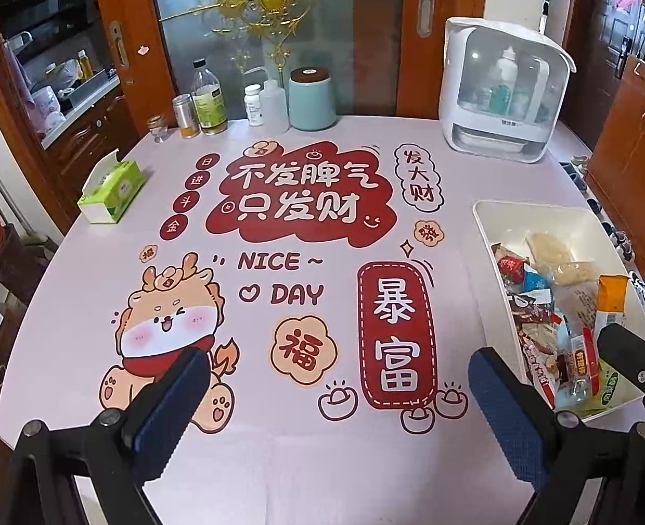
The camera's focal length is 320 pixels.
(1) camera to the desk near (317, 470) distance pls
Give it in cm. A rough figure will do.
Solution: around 29 centimetres
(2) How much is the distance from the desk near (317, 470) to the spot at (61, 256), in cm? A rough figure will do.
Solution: around 62 centimetres
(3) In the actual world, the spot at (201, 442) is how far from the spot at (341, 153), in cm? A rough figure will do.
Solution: around 56 centimetres
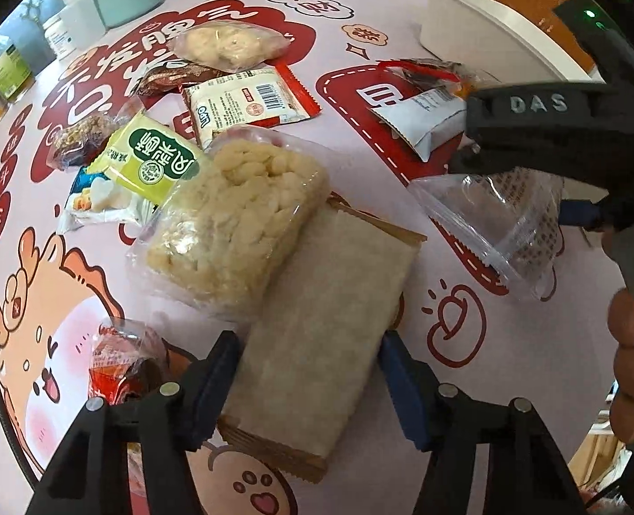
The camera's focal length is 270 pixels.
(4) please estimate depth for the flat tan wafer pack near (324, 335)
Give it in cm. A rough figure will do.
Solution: around 11 centimetres
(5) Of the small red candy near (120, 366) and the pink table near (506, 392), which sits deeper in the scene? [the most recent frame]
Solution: the pink table
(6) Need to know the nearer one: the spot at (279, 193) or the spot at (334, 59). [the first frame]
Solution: the spot at (279, 193)
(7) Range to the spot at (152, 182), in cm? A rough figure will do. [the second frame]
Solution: around 12 centimetres
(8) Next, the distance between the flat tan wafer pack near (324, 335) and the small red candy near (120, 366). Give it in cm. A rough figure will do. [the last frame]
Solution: around 9 centimetres
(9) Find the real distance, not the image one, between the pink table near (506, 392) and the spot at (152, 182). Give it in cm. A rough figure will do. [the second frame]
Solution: around 23 centimetres
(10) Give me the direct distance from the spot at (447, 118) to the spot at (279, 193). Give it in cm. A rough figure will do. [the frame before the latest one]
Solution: around 37 centimetres
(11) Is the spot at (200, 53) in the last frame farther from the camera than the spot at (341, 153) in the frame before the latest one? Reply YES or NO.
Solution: NO
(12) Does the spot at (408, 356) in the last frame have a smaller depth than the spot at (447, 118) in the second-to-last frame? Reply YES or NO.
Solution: YES
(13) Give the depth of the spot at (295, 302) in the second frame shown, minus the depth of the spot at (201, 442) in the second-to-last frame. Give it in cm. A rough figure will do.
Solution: -20 centimetres
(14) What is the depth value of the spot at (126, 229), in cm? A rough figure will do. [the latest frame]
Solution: around 13 centimetres
